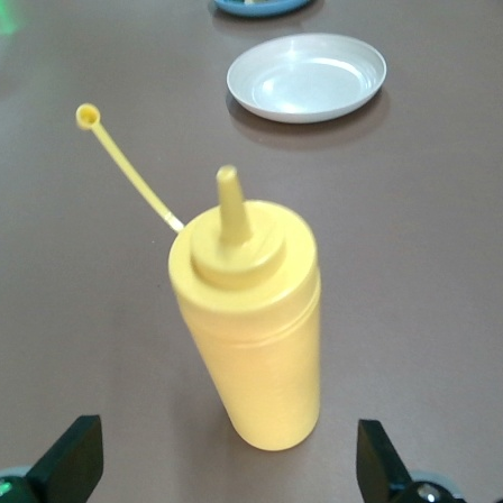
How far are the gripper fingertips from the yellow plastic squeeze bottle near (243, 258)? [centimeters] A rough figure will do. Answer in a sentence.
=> The yellow plastic squeeze bottle lies roughly 6cm from the fingertips.
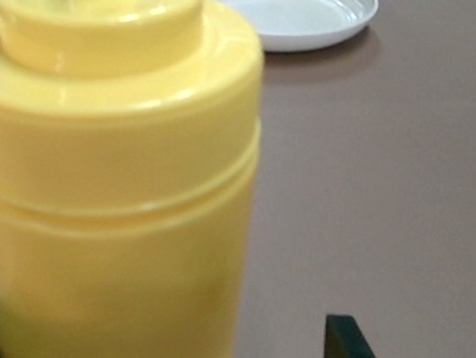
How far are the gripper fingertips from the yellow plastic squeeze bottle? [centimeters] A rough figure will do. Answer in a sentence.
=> The yellow plastic squeeze bottle lies roughly 10cm from the fingertips.
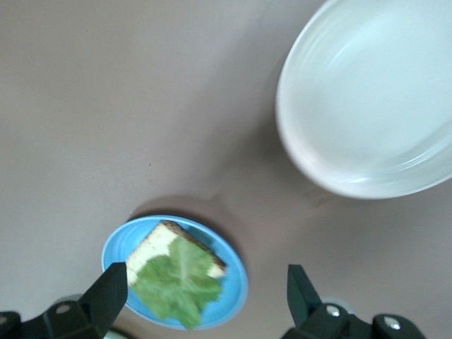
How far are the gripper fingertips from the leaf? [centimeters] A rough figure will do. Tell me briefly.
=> The leaf lies roughly 22cm from the fingertips.
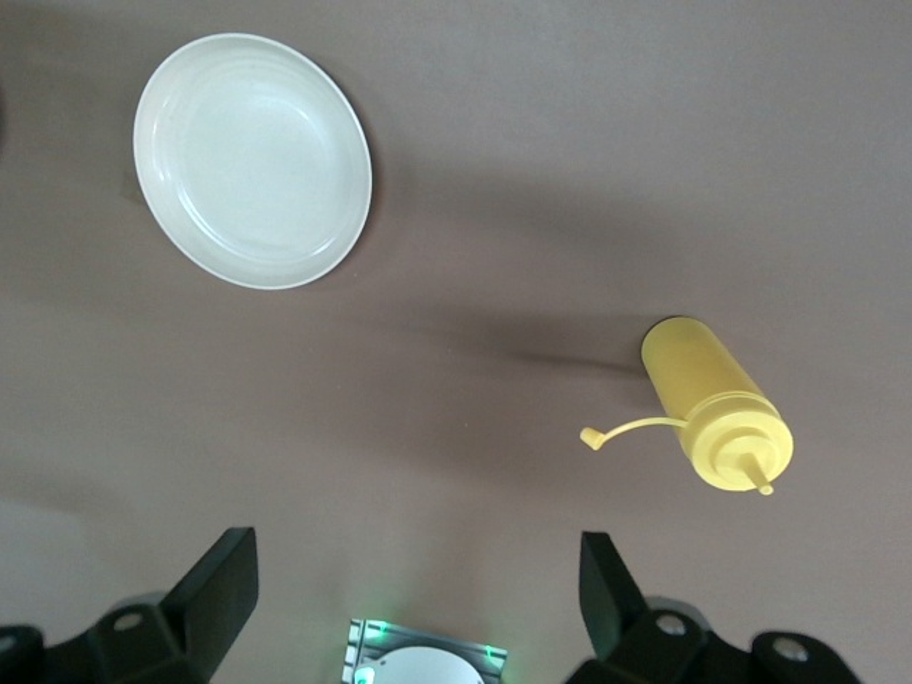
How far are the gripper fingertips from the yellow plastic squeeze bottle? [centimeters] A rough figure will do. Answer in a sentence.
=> The yellow plastic squeeze bottle lies roughly 25cm from the fingertips.
